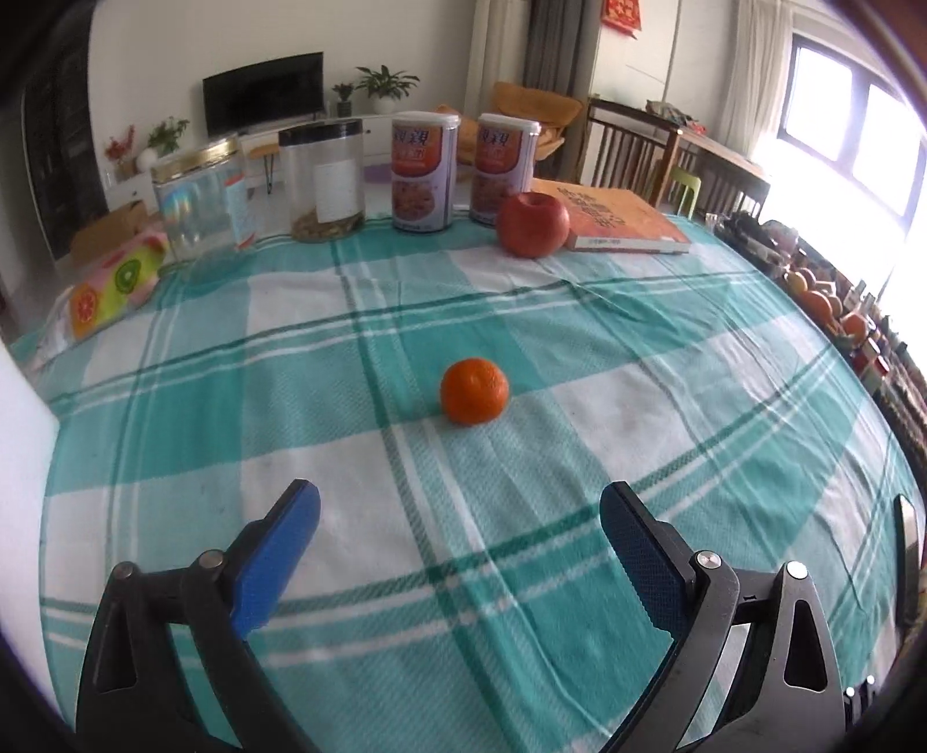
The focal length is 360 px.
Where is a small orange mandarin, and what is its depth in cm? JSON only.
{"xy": [474, 385], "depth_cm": 17.2}
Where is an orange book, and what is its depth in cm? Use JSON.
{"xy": [606, 218], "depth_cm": 35.7}
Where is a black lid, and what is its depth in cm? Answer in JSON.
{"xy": [326, 129], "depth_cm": 24.4}
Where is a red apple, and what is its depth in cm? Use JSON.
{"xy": [532, 223], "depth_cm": 28.1}
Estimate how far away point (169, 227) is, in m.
0.225
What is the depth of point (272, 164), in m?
1.787
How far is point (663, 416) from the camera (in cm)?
19.9
